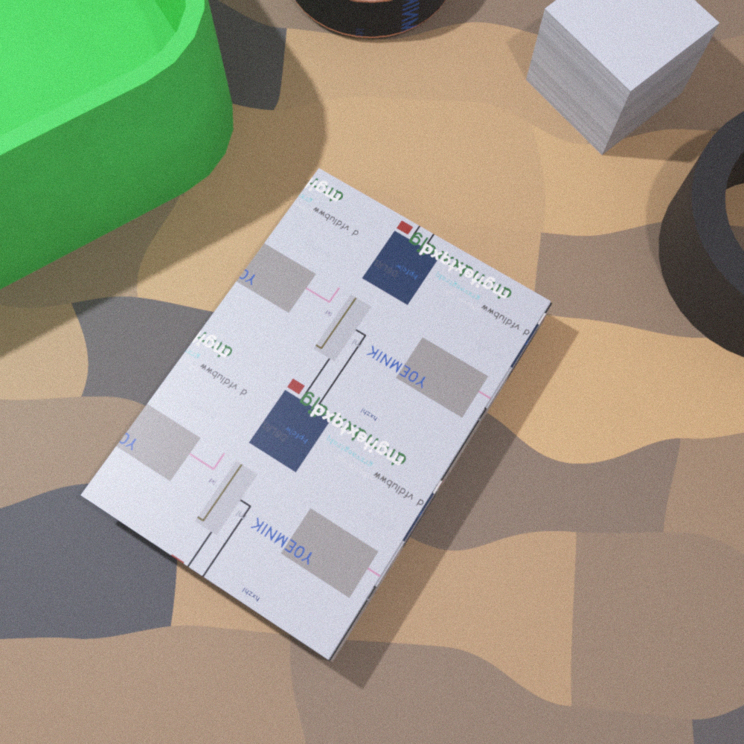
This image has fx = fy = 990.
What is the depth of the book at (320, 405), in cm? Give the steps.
Real span ≈ 17.1 cm
Opposite edges: (206, 578), (435, 234)
Span in the image = √((435 − 206)² + (578 − 234)²) = 413 px
Depth = focal length × real span / span in the image = 990 × 17.1 / 413 = 41.0 cm
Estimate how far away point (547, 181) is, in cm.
45.8
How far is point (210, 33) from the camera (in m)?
0.397
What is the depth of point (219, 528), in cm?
38.6
